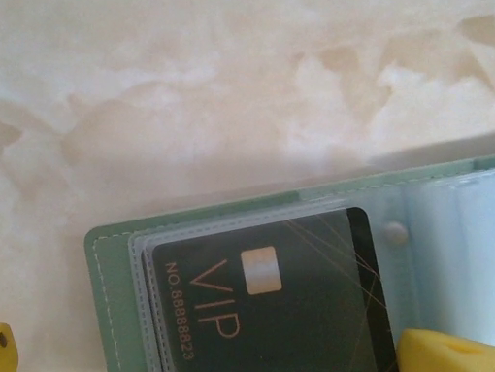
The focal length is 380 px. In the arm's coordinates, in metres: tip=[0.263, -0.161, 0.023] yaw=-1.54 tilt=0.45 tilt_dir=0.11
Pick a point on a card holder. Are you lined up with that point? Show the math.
Card holder: pixel (109, 301)
Where the gripper would land: (204, 345)
Gap right in the picture ≈ -0.025 m
Gap up in the picture ≈ 0.011 m
Picture right, in the arm's axes = (cos(yaw), sin(yaw)) = (cos(-1.54), sin(-1.54)) = (0.031, -1.000)
Picture up, in the arm's axes = (-sin(yaw), cos(yaw)) = (1.000, 0.031)
Move = gap right × picture right + gap up × picture up = -0.025 × (0.031, -1.000) + 0.011 × (1.000, 0.031) = (0.010, 0.025) m
Goal = tip + move = (0.263, -0.161) + (0.010, 0.025) = (0.273, -0.136) m
Distance to move = √(0.010² + 0.025²) = 0.027 m
Lined up (within 0.02 m)? 0.027 ≥ 0.02, so no
